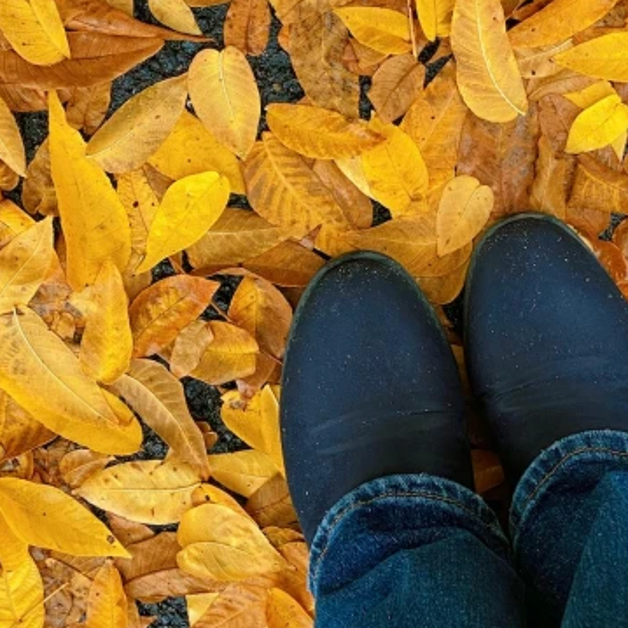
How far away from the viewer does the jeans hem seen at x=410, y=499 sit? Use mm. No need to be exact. approximately 684 millimetres
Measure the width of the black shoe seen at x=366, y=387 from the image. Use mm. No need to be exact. approximately 103 millimetres
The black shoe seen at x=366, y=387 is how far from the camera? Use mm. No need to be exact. approximately 730 millimetres
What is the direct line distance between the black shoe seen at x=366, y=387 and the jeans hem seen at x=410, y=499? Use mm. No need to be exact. approximately 77 millimetres
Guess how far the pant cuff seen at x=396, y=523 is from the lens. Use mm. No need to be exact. approximately 679 millimetres
